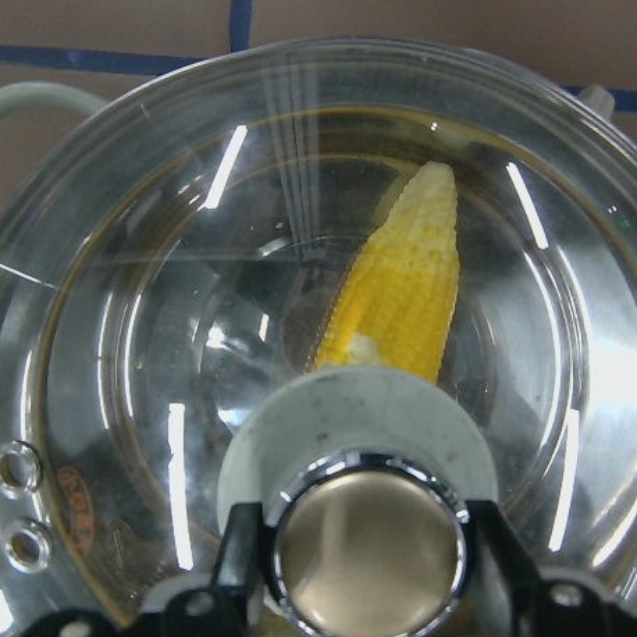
Figure out the three-component gripper-frame offset to the corn cob. I need it in inches. 0.6 inches right, 1.9 inches up, 3.2 inches forward
